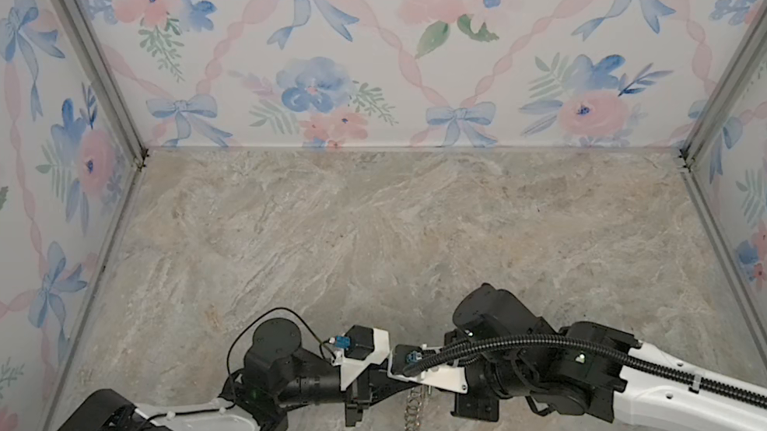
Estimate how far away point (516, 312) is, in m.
0.581
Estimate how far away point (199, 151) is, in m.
1.233
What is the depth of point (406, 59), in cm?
109.9
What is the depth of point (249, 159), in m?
1.222
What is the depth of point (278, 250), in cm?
107.6
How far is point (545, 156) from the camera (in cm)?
123.5
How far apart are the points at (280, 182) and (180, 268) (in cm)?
26.1
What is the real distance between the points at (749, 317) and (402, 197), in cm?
65.3
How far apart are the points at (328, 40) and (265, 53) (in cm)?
12.2
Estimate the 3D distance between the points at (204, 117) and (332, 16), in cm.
36.4
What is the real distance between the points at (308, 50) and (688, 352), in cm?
84.0
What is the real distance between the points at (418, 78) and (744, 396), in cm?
81.1
